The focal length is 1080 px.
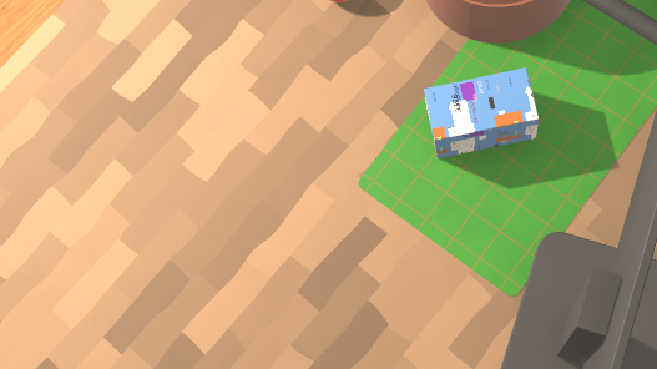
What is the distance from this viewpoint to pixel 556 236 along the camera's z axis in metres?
1.220

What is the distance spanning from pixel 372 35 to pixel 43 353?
21.59 inches

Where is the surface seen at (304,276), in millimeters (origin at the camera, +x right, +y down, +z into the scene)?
(-27, 107, 1261)

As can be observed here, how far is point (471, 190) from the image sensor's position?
1257mm

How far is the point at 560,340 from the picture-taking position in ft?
3.907

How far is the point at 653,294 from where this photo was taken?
3.901 ft

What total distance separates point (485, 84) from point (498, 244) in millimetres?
186

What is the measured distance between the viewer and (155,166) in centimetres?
132.1

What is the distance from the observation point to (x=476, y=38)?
4.244 feet

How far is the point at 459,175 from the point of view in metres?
1.264

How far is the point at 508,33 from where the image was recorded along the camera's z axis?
4.152ft

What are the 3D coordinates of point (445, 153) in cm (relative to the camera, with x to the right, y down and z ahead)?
(13.8, -3.6, 125.9)

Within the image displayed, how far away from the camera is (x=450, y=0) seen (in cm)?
121.7

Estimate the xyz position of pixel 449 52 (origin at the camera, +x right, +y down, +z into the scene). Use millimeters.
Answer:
(147, -160, 1304)
